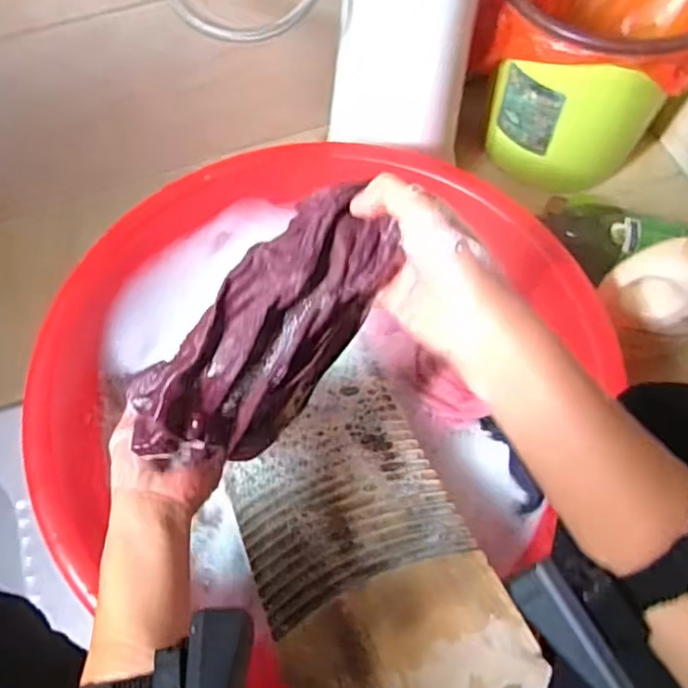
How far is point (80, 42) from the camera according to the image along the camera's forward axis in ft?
2.457

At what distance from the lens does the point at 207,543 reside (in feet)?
2.195

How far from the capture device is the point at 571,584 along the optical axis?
325 mm

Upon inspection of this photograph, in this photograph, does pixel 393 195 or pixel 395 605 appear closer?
pixel 393 195

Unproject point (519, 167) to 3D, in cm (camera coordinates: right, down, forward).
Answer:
(25.1, -25.4, 94.8)

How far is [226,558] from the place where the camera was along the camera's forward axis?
2.155 feet

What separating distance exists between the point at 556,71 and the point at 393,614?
672 mm

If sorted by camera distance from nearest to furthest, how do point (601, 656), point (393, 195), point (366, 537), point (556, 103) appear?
point (601, 656) < point (393, 195) < point (366, 537) < point (556, 103)

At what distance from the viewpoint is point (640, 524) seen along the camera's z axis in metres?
0.312

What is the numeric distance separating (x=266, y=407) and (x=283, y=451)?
0.211m

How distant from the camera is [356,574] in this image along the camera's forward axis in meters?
0.576

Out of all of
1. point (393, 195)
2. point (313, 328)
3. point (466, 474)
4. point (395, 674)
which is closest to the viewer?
point (393, 195)

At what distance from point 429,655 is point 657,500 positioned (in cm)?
28.6

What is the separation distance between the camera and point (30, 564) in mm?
772

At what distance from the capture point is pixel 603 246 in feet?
2.680

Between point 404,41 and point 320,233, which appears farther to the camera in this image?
point 404,41

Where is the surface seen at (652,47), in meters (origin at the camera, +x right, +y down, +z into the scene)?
(0.323, -0.312, 0.697)

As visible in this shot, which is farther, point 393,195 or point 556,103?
point 556,103

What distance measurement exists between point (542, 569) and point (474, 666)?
9.22 inches

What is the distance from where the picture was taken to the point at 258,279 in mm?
388

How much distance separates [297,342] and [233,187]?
16.36 inches

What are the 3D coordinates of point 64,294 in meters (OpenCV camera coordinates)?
(-0.300, -0.053, 0.686)

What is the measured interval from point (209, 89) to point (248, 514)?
58.2cm
